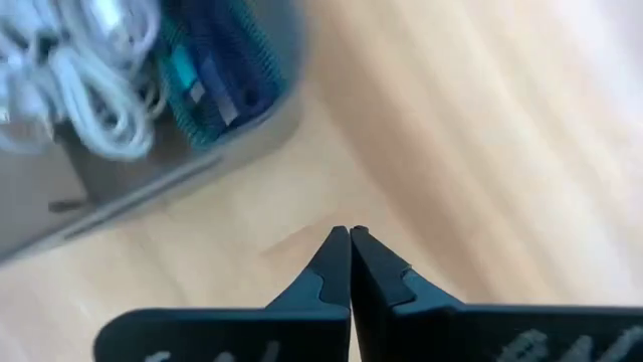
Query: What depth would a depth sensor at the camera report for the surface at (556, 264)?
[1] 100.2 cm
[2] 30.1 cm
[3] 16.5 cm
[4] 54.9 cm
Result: 3
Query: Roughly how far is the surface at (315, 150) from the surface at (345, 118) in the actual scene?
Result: 2.2 cm
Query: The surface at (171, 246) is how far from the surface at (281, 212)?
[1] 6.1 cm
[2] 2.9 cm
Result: 1
